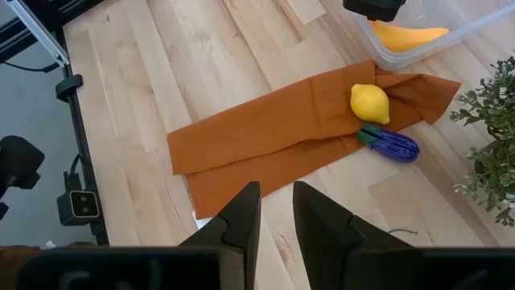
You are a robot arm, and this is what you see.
To center on the lemon, the arm must translate right.
Measured from the fingertips, the cloth at 265,142 is 270 millimetres away.
Counting only the direction the gripper points, the lemon is ahead of the jaw tips by 235 millimetres.
